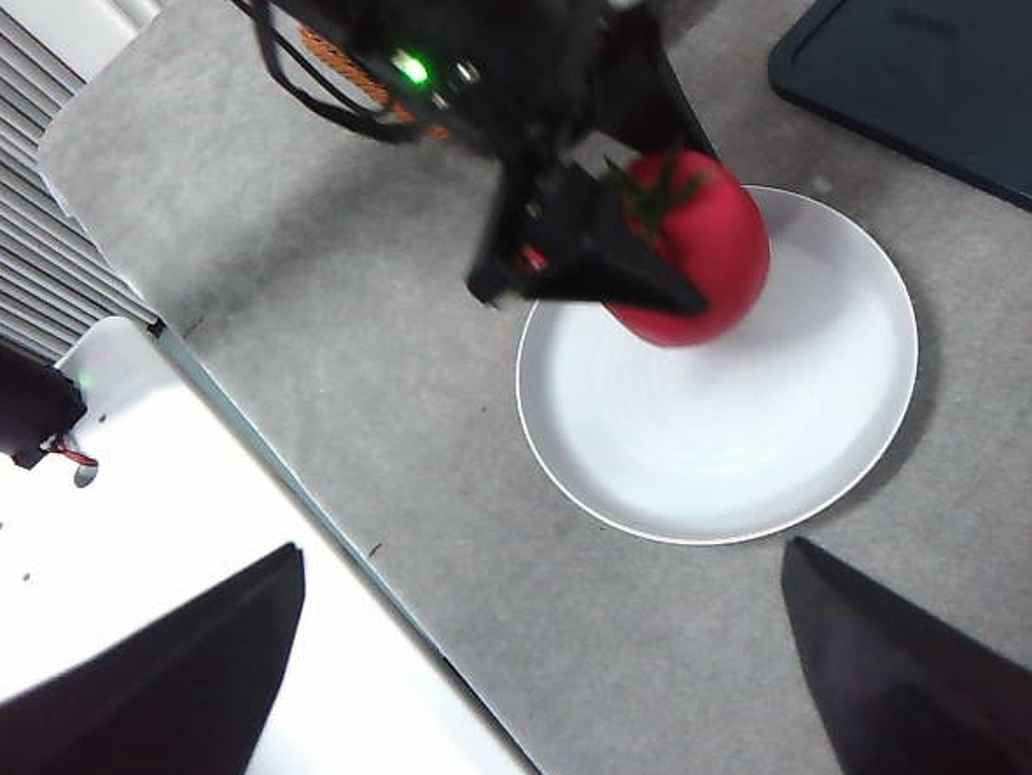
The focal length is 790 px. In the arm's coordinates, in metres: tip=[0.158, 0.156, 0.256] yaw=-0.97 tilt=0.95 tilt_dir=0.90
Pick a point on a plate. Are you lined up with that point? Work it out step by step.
Plate: pixel (760, 431)
Spot straight below the gripper: (765, 726)
Error right in the image ≈ 0.015 m
Error up in the image ≈ 0.122 m
Image right, in the arm's axes = (cos(yaw), sin(yaw)) = (cos(-0.97), sin(-0.97)) = (0.565, -0.825)
Image up, in the arm's axes = (-sin(yaw), cos(yaw)) = (0.825, 0.565)
Move = error right · image right + error up · image up = 0.015 · (0.565, -0.825) + 0.122 · (0.825, 0.565) = (0.109, 0.057) m
Goal = tip + move = (0.158, 0.156) + (0.109, 0.057) = (0.267, 0.213) m
Distance to move = √(0.109² + 0.057²) = 0.123 m
Lined up (within 0.02 m)? 0.123 ≥ 0.02, so no
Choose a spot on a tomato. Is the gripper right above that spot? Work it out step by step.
Tomato: pixel (705, 254)
Spot straight below the gripper: (765, 726)
Error right in the image ≈ 0.010 m (measured parallel to the ground, though from here the point appears left of the landing spot)
Error up in the image ≈ 0.163 m
Image right, in the arm's axes = (cos(yaw), sin(yaw)) = (cos(-0.97), sin(-0.97)) = (0.565, -0.825)
Image up, in the arm's axes = (-sin(yaw), cos(yaw)) = (0.825, 0.565)
Move = error right · image right + error up · image up = 0.010 · (0.565, -0.825) + 0.163 · (0.825, 0.565) = (0.140, 0.084) m
Goal = tip + move = (0.158, 0.156) + (0.140, 0.084) = (0.298, 0.240) m
Distance to move = √(0.140² + 0.084²) = 0.163 m
Lined up (within 0.02 m)? 0.163 ≥ 0.02, so no
